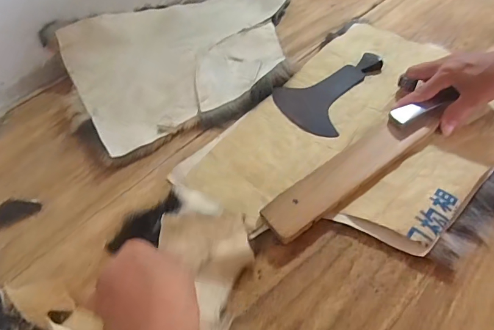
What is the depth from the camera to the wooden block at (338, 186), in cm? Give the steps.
Edges: (269, 228), (428, 115)
Real size across the view ≈ 21.4 cm
Apparent size = √((428 - 269)² + (228 - 115)²) = 195 px
Focal length ≈ 380 px
Depth = focal length × real size / apparent size = 380 × 21.4 / 195 = 41.7 cm
